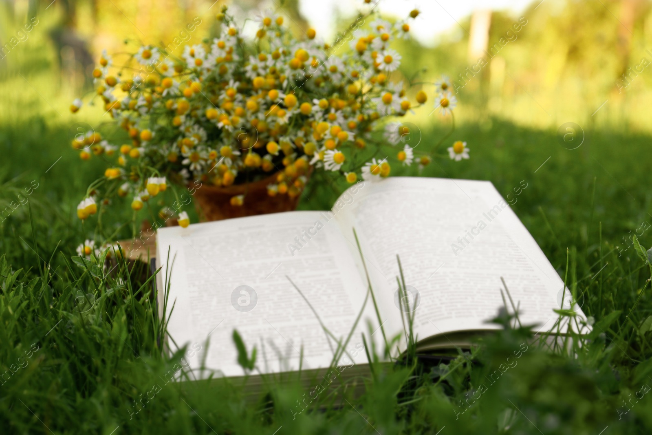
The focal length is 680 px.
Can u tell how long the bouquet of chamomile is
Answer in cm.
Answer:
33.1 centimetres
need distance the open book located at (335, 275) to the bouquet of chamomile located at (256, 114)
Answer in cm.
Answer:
17.4 centimetres
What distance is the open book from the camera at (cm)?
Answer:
49.0 centimetres
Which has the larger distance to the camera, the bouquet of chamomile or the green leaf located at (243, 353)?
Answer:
the bouquet of chamomile
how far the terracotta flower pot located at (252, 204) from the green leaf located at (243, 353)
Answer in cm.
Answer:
28.6 centimetres
